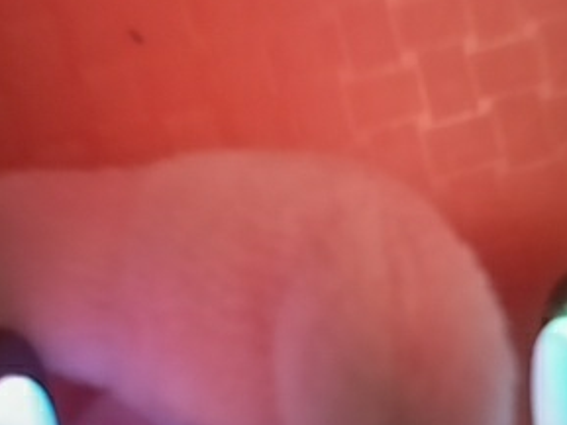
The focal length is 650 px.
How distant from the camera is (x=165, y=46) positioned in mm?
83

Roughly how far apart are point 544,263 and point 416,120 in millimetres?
27

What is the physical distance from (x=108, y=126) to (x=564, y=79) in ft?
0.203

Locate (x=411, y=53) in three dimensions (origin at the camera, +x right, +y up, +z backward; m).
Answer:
(0.017, 0.021, -0.086)

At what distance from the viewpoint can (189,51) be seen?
8.3 cm

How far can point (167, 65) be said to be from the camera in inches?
3.27

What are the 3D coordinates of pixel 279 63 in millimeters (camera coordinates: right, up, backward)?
(-1, 20, -84)

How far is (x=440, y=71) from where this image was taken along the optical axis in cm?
8.6

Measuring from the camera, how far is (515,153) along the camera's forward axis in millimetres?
87

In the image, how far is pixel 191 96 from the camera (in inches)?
3.29

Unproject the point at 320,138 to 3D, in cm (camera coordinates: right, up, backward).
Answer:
(0.5, 1.0, -8.6)

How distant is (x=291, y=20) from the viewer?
0.275 feet

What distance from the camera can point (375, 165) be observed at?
0.087m

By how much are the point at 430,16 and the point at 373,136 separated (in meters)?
0.018

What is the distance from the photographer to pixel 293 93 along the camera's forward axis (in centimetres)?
8.5

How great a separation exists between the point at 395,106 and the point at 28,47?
49 mm
